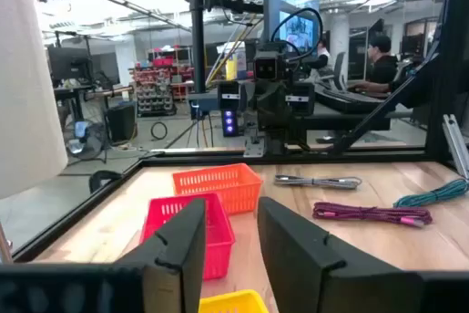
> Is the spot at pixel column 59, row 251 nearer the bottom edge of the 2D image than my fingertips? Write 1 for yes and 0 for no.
1
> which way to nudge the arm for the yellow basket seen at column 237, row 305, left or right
right
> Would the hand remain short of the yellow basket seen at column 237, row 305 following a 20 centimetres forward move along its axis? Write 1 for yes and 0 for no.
0
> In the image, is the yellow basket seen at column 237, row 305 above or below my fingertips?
below
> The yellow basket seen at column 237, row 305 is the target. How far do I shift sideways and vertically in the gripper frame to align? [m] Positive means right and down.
(0.016, 0.142)
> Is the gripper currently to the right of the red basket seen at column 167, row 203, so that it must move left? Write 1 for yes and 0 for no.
1
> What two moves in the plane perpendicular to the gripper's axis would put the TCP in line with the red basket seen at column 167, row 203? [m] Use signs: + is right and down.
(-0.064, 0.150)
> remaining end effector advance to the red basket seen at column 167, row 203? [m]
0.272
